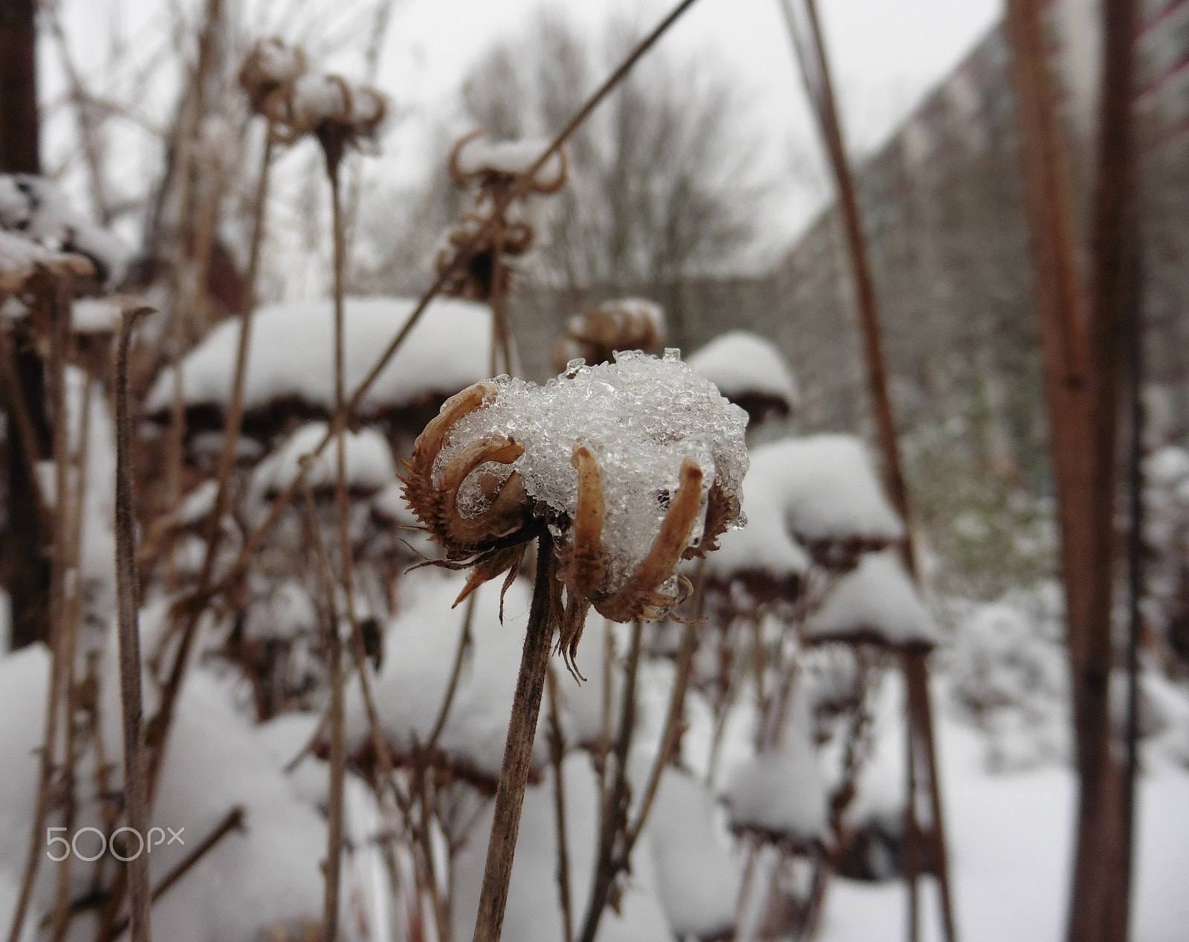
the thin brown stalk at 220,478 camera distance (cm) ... 17
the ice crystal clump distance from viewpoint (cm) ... 8
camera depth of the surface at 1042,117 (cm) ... 18
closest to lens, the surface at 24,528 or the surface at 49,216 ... surface at 49,216
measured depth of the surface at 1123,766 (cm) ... 19
